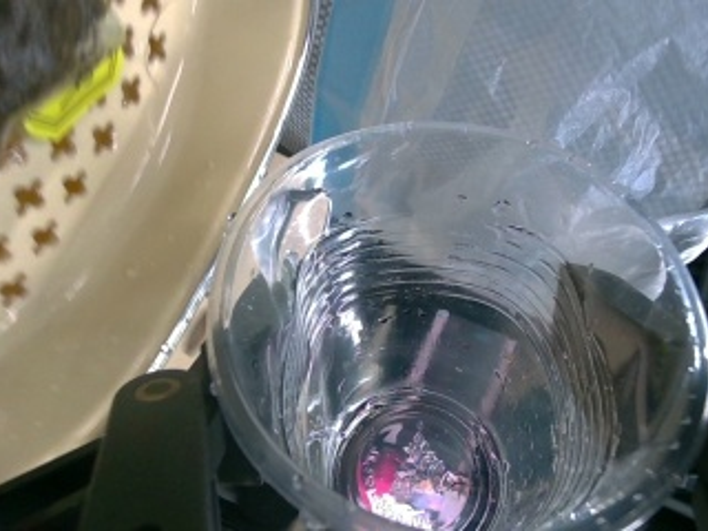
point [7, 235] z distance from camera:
10 cm
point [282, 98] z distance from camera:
13 cm
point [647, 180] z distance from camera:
16 cm
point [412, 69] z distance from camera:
18 cm
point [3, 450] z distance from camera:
10 cm
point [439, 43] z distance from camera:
17 cm
